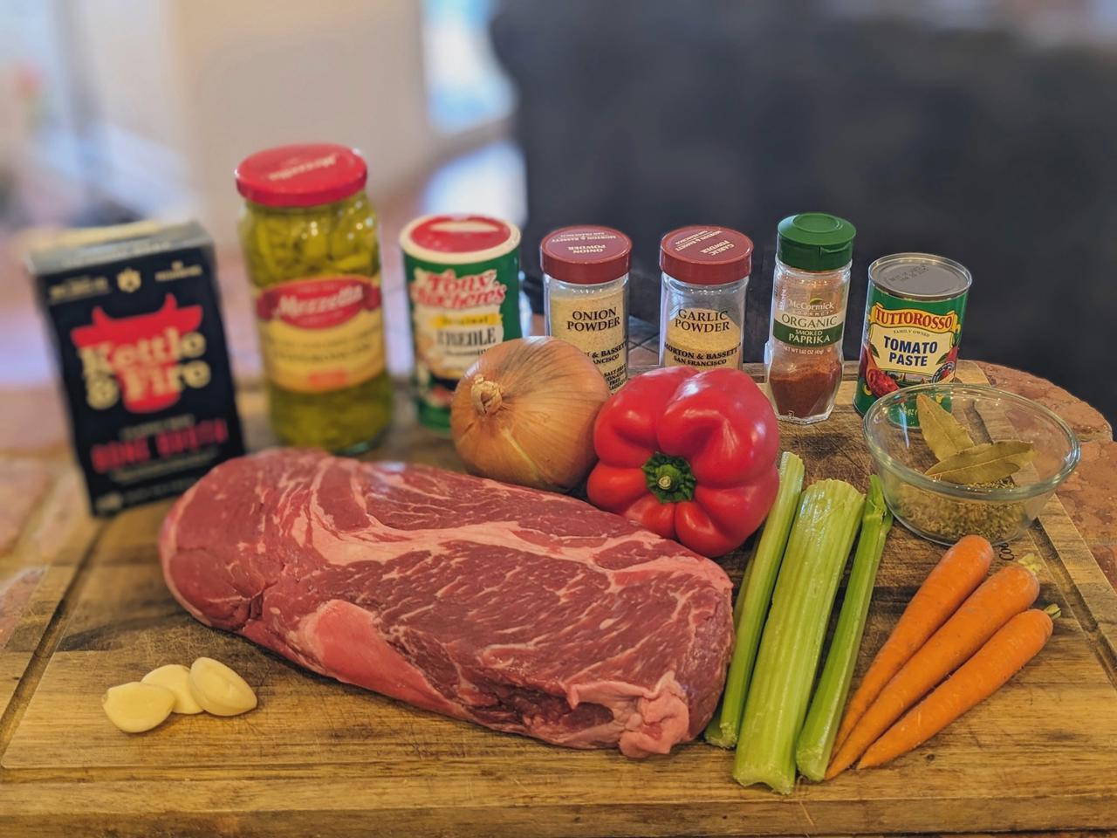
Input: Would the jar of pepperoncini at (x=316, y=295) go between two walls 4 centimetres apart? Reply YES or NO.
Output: NO
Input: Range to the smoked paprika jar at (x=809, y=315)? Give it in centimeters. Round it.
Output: The smoked paprika jar at (x=809, y=315) sits about 96 centimetres away.
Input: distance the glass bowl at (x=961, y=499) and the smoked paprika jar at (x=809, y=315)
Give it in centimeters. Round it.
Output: approx 13 centimetres
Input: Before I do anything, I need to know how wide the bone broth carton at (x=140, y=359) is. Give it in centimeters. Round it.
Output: 9 centimetres or so.
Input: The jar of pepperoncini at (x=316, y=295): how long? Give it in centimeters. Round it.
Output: Maybe 17 centimetres.
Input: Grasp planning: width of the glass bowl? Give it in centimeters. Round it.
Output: Looks like 10 centimetres.
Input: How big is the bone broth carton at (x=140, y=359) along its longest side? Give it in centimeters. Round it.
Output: around 15 centimetres
